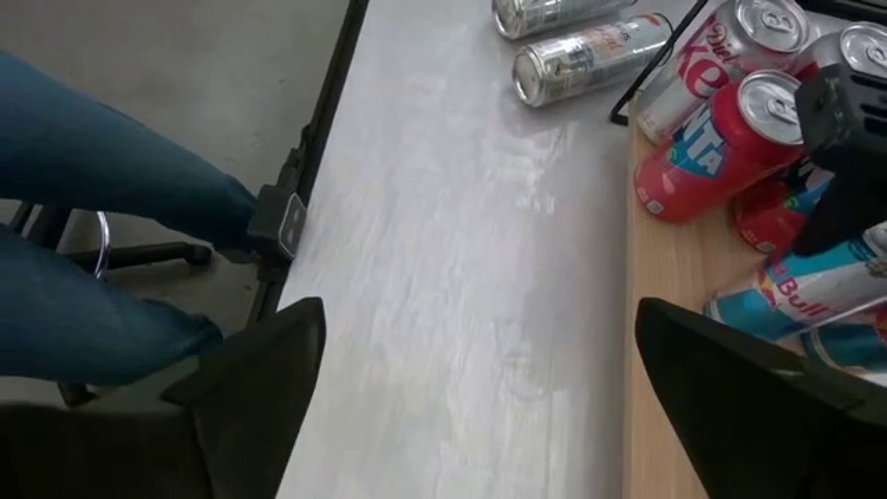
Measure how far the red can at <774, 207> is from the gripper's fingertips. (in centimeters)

about 33.9 centimeters

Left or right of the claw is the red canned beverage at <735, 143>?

right

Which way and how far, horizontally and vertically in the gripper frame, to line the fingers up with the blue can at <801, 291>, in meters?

right by 0.214 meters, down by 0.065 meters

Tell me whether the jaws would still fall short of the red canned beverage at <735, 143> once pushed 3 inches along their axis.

yes

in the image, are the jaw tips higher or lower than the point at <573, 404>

higher

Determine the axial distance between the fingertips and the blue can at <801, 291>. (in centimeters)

about 15.4 centimeters

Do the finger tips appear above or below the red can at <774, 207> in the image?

below

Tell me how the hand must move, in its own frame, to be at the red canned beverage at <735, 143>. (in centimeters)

right by 17.2 centimeters, up by 2.1 centimeters, forward by 18.6 centimeters

